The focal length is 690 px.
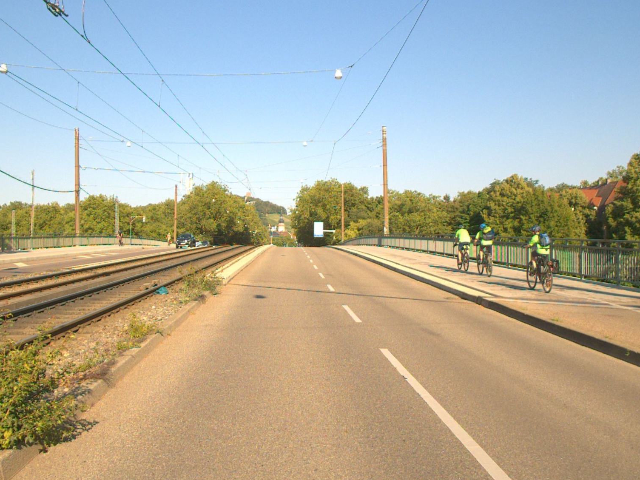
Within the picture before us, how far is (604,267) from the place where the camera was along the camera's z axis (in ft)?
66.6

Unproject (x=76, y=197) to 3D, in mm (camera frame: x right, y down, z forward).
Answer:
(-24315, -4031, 67806)

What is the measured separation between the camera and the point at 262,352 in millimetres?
9263

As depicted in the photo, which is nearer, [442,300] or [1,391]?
[1,391]

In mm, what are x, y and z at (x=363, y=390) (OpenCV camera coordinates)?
(446, 1464, 7025)

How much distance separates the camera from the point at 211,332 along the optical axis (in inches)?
438

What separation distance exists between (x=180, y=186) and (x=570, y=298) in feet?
185

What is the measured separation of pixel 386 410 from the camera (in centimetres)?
623

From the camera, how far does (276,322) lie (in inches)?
489

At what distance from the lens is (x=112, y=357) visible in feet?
25.7

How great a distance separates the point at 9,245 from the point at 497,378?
159 feet

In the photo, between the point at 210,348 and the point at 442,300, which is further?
the point at 442,300

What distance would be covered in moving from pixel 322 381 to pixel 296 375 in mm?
355

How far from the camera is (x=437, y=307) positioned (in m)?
15.4

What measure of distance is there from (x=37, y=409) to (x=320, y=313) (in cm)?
900

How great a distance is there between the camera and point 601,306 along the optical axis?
14130 mm

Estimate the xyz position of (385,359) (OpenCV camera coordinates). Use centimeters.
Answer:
(84, 147, 887)

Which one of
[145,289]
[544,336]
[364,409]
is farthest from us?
[145,289]

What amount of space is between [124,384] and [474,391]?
143 inches

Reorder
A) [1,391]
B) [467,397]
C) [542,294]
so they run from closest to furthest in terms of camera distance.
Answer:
[1,391] < [467,397] < [542,294]

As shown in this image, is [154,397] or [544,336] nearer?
[154,397]

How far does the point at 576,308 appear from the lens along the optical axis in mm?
13905

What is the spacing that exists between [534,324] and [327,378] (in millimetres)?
6533
